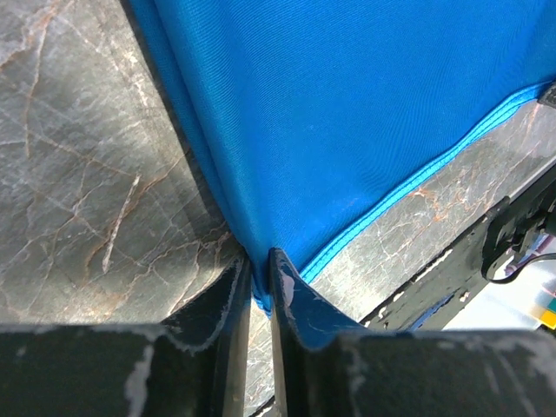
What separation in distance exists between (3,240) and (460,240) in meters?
0.292

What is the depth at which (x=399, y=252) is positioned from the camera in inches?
9.35

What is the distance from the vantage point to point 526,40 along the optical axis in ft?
0.678

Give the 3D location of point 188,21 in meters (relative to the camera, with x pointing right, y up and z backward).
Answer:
(-0.023, 0.047, -0.093)

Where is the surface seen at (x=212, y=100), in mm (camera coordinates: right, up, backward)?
(-19, 31, -106)

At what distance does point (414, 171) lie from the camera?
0.196m

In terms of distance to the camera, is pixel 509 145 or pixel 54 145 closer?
pixel 54 145

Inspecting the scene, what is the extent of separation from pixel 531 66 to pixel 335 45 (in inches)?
6.19

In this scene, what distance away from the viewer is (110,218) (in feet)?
0.356

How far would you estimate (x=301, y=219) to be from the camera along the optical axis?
157mm

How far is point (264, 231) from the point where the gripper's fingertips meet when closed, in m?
0.013

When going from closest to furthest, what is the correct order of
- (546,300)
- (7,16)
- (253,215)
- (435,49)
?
(7,16)
(253,215)
(435,49)
(546,300)

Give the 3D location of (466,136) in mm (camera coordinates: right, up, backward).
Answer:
(103, 39, -210)

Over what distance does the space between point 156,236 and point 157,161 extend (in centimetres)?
2.7

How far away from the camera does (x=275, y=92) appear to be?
0.121m

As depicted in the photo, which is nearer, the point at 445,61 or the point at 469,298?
the point at 445,61

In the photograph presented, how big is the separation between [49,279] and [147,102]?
58 mm

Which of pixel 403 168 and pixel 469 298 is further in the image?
pixel 469 298

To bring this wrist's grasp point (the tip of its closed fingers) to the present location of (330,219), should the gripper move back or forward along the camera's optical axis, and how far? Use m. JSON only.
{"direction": "forward", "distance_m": 0.021}

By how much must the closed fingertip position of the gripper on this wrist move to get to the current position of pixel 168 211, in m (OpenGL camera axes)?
(-0.027, 0.018, 0.029)

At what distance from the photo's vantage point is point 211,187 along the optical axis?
124 mm

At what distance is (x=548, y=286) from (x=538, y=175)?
1.372 feet

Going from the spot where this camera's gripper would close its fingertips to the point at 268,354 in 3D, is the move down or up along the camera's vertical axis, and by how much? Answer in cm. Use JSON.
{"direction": "down", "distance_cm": 5.8}

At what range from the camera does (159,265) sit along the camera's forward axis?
0.127m

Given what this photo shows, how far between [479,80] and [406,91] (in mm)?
60

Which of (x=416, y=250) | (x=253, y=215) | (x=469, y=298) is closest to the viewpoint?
(x=253, y=215)

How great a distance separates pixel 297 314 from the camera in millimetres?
85
